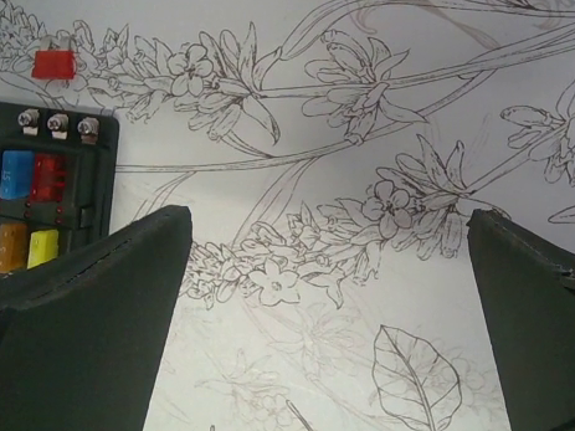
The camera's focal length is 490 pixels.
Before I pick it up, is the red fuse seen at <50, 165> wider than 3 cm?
nope
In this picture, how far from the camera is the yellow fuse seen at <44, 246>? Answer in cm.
Maybe 19.1 cm.
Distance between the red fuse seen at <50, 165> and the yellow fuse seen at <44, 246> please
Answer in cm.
roughly 3.2 cm
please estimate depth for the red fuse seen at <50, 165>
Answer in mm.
That's 195 mm.
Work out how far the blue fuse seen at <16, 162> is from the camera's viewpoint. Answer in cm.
About 19.2 cm.
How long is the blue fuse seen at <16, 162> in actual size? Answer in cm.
Probably 1.9 cm.
